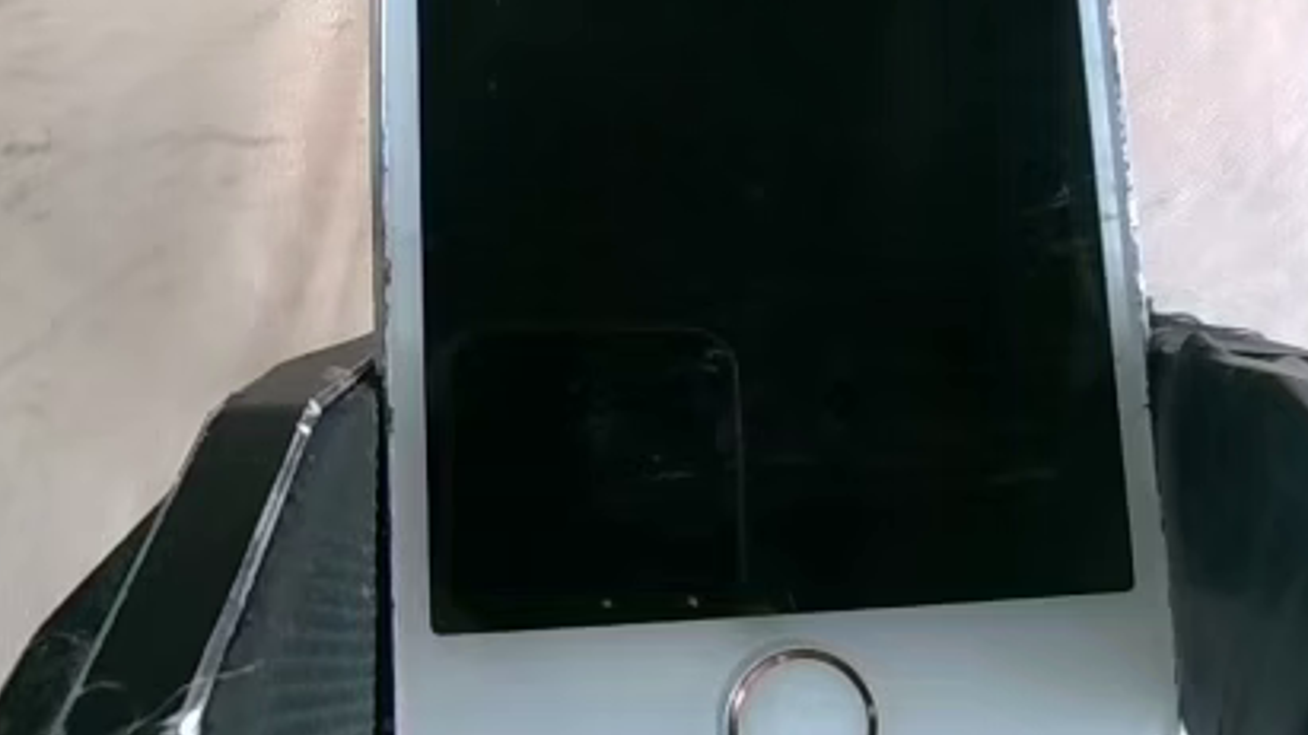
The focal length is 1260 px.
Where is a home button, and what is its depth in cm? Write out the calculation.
Location: (797, 723)
Opposite edges: (724, 727), (876, 727)
Apparent span = 876 − 724 = 152 px
Real span ≈ 1.0 cm
Depth = focal length × real span / apparent span = 1260 × 1.0 / 152 = 8.3 cm
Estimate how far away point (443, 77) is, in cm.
9.1
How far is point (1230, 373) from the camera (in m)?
0.084
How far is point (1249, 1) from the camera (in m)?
0.171
